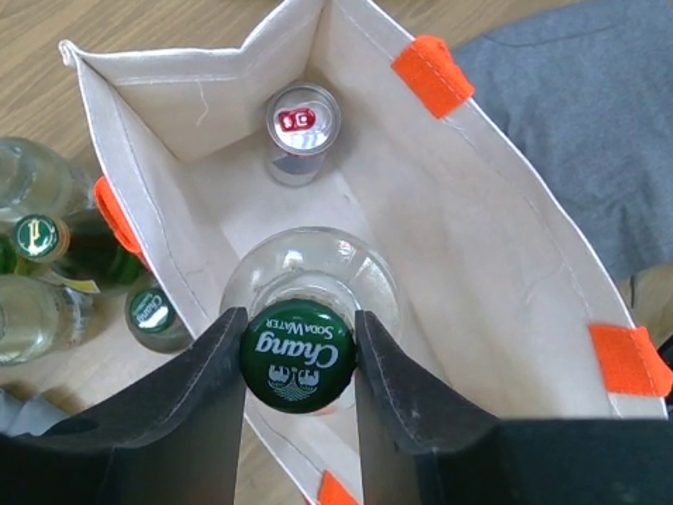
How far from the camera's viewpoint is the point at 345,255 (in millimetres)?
183

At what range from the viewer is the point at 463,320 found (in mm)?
443

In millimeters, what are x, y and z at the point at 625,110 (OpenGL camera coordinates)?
(269, 132, -514)

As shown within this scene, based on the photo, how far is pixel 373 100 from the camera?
348 millimetres

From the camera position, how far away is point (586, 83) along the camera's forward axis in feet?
1.689

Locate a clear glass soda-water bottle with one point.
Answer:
[309,280]

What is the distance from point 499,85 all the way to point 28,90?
17.03 inches

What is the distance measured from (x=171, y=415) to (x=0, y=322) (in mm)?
331

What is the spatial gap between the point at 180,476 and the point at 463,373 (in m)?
0.460

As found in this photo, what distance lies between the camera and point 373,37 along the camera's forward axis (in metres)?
0.281

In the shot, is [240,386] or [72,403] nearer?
[240,386]

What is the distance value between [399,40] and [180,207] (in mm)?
150

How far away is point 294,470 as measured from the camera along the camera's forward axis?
4.4 centimetres

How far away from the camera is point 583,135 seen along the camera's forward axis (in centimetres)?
50.8

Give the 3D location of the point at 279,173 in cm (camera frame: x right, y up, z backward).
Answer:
(-4.8, 6.6, -46.1)

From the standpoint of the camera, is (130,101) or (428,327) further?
(428,327)

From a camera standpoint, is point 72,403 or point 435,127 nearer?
point 435,127

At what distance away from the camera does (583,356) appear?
31.4cm
